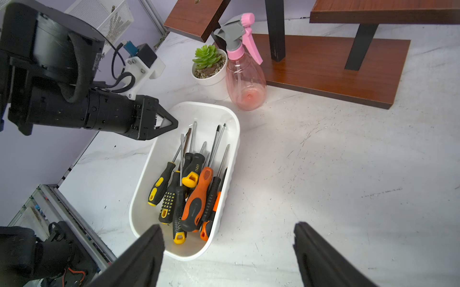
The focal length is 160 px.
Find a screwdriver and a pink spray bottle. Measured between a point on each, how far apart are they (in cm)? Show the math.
Screwdriver: at (206, 228), depth: about 25.9 cm
Pink spray bottle: at (245, 78), depth: about 32.8 cm
Gap in the image plane: about 26.0 cm
Depth gap = 32.8 - 25.9 = 6.9 cm
Straight-line distance = sqrt(gap in the image plane^2 + depth gap^2) = sqrt(26.0^2 + 6.9^2) = 26.9 cm
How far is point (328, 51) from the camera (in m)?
0.375
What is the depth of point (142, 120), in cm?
25.6
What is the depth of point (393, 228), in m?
0.225
